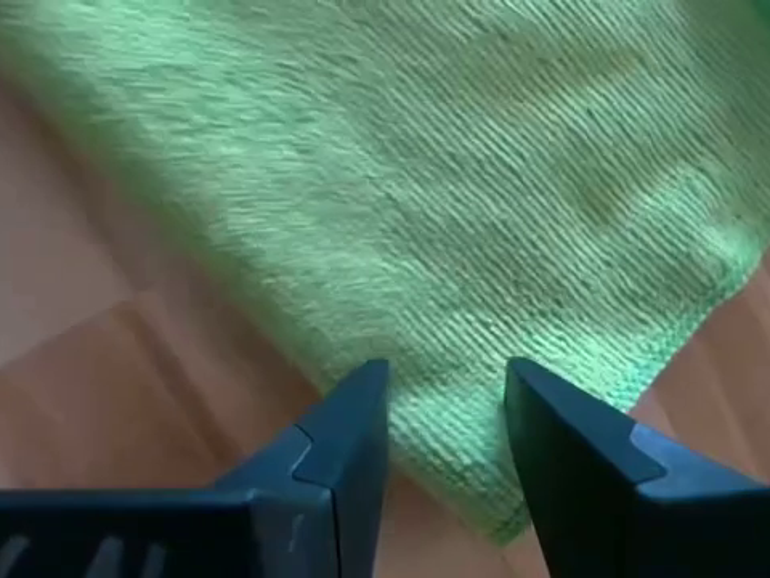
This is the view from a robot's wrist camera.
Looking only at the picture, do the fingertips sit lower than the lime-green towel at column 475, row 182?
yes
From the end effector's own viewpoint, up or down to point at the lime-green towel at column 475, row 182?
up
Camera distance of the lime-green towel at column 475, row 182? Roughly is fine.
about 12 centimetres
